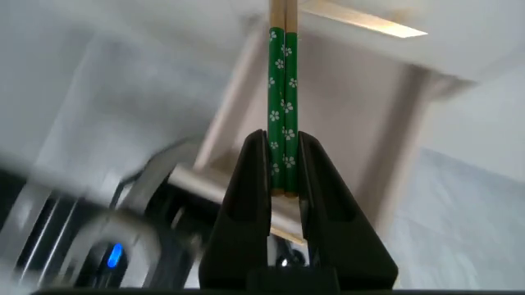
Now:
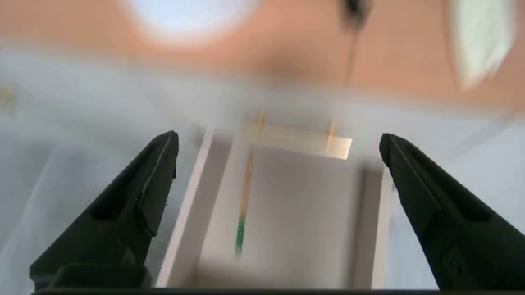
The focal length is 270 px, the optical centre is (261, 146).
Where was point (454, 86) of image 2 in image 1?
out of view
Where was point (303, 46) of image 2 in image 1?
out of view
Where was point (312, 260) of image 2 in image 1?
[342, 151]
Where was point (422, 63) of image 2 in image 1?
out of view
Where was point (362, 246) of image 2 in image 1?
[393, 145]
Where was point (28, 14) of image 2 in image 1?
out of view
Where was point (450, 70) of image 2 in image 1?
out of view
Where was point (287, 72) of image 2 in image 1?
out of view
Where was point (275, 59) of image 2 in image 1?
out of view
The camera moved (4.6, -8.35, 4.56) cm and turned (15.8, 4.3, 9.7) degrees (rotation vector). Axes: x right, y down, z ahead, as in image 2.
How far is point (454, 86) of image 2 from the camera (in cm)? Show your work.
Match in image 1: out of view, so can't triangulate
Depth ≈ 23.1 cm
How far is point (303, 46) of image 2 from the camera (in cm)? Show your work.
Match in image 1: out of view, so can't triangulate
Depth ≈ 26.1 cm
